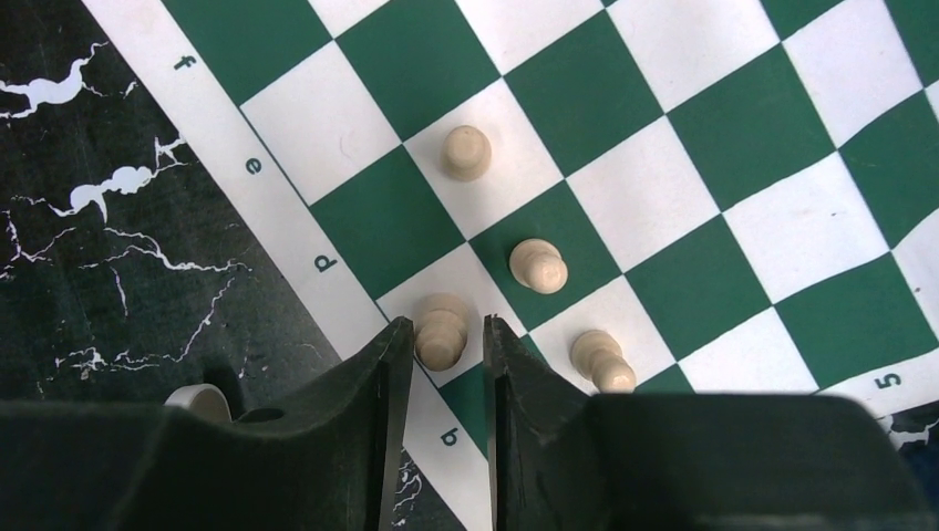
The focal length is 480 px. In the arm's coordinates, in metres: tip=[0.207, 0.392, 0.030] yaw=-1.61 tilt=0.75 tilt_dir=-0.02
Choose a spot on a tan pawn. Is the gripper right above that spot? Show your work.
Tan pawn: at (601, 365)
Going straight down, the gripper lands at: (445, 327)
Error right in the image ≈ 0.047 m
Error up in the image ≈ -0.010 m
Image right, in the arm's axes = (cos(yaw), sin(yaw)) = (cos(-1.61), sin(-1.61)) = (-0.039, -0.999)
Image up, in the arm's axes = (-sin(yaw), cos(yaw)) = (0.999, -0.039)
Move = error right × image right + error up × image up = 0.047 × (-0.039, -0.999) + (-0.010) × (0.999, -0.039) = (-0.012, -0.047) m
New position = tip + move = (0.207, 0.392) + (-0.012, -0.047) = (0.195, 0.345) m
Length of the move = √((-0.012)² + (-0.047)²) = 0.049 m
Lined up (within 0.02 m)? 0.049 ≥ 0.02, so no
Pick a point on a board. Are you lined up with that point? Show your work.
Board: at (712, 129)
Going straight down, the gripper lands at: (445, 327)
Error right in the image ≈ 0.084 m
Error up in the image ≈ 0.060 m
Image right, in the arm's axes = (cos(yaw), sin(yaw)) = (cos(-1.61), sin(-1.61)) = (-0.039, -0.999)
Image up, in the arm's axes = (-sin(yaw), cos(yaw)) = (0.999, -0.039)
Move = error right × image right + error up × image up = 0.084 × (-0.039, -0.999) + 0.060 × (0.999, -0.039) = (0.057, -0.086) m
New position = tip + move = (0.207, 0.392) + (0.057, -0.086) = (0.264, 0.306) m
Length of the move = √(0.057² + (-0.086)²) = 0.103 m
Lined up (within 0.02 m)? 0.103 ≥ 0.02, so no
